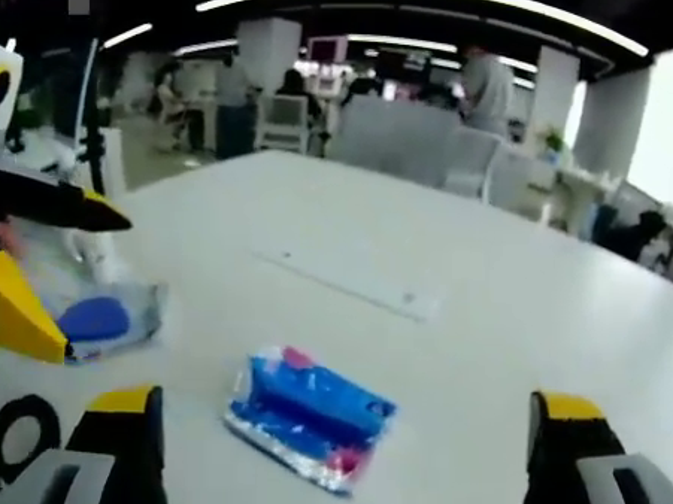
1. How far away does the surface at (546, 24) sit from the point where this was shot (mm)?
Its depth is about 2905 mm.
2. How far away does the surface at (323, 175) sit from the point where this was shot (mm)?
Its depth is about 896 mm.
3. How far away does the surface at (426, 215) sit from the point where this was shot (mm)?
Its depth is about 714 mm.
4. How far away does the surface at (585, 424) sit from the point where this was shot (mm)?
Its depth is about 62 mm.
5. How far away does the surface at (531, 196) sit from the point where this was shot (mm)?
Its depth is about 3982 mm.
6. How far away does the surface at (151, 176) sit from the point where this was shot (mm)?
Its depth is about 2905 mm.
